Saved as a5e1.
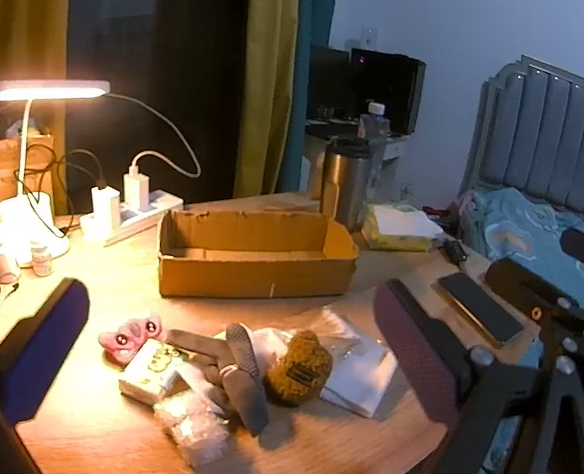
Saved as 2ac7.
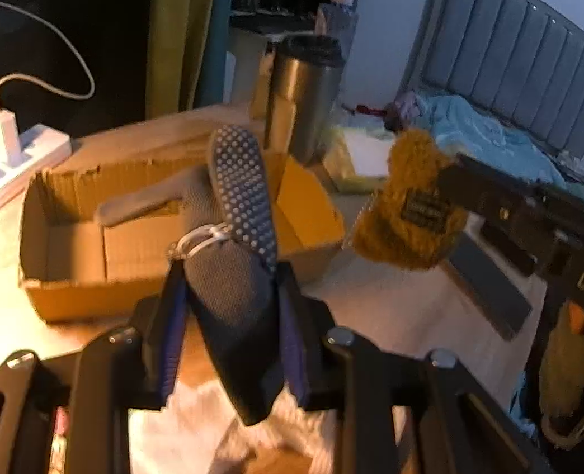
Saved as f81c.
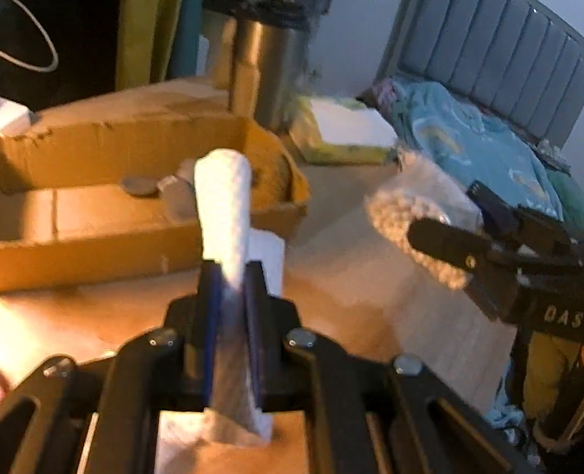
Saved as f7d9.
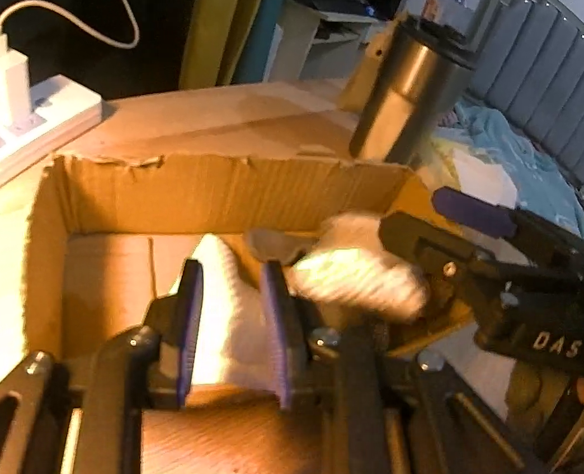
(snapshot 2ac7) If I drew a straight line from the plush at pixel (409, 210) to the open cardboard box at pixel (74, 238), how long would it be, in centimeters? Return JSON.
{"answer_cm": 28.7}
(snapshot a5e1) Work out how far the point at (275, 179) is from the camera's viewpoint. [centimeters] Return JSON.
{"answer_cm": 127.3}
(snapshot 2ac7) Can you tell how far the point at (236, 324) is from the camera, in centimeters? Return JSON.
{"answer_cm": 10.0}
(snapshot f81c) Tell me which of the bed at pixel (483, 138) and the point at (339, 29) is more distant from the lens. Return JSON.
{"answer": "point at (339, 29)"}
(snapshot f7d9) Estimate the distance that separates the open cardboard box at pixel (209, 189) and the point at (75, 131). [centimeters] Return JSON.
{"answer_cm": 15.3}
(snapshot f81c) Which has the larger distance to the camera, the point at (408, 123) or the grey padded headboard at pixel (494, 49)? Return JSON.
{"answer": "grey padded headboard at pixel (494, 49)"}
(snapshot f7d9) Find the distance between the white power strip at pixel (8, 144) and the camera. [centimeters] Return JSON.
{"answer_cm": 18.3}
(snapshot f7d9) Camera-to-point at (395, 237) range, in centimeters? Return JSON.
{"answer_cm": 15.2}
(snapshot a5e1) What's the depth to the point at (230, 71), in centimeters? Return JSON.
{"answer_cm": 111.1}
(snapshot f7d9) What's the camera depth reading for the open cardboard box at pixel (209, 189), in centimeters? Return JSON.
{"answer_cm": 20.4}
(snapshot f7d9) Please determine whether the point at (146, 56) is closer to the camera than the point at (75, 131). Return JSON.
{"answer": false}
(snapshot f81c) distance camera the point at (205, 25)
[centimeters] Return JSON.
{"answer_cm": 99.5}
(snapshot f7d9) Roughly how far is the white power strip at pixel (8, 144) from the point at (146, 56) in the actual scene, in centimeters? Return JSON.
{"answer_cm": 70.4}
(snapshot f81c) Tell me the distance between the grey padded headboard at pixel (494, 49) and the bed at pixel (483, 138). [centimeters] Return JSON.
{"answer_cm": 67.4}
